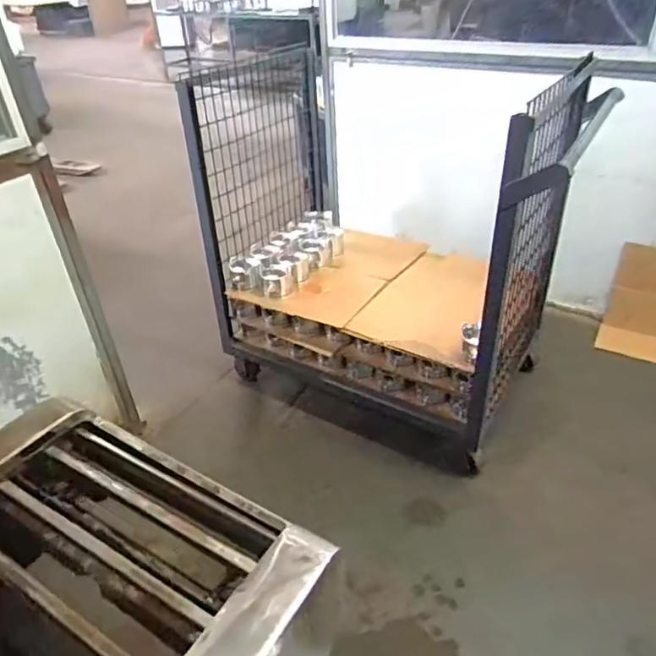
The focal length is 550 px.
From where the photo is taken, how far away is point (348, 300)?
6.129ft

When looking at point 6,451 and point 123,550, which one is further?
point 6,451

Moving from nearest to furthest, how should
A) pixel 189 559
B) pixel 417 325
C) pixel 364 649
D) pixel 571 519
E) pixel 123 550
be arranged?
1. pixel 123 550
2. pixel 189 559
3. pixel 364 649
4. pixel 417 325
5. pixel 571 519

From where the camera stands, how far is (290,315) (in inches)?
74.77

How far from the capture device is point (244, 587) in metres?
0.752

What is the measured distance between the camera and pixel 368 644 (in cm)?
129.2

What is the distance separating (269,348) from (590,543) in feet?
4.164

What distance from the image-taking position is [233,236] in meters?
1.943

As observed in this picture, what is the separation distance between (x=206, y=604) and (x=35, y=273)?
3.523 feet

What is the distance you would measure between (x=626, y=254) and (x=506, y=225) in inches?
48.02

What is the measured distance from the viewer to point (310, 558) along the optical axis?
77.1 centimetres

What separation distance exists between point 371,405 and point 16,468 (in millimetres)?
1145

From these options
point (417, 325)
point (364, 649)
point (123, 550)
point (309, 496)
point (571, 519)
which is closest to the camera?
point (123, 550)

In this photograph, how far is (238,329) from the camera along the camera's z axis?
205.3cm

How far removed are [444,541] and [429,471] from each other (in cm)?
21.8

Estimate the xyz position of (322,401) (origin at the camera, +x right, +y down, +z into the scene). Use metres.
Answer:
(-0.020, 0.272, 2.005)

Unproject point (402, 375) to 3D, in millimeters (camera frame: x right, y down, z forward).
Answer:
(241, 154, 1756)

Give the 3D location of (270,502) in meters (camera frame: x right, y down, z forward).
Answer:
(-0.226, 0.681, 2.128)

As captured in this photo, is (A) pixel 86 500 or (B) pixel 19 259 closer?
(A) pixel 86 500

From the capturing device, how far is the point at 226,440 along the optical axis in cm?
225.0

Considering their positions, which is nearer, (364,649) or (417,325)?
(364,649)

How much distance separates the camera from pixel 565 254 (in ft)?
7.598

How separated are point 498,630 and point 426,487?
1.440 ft
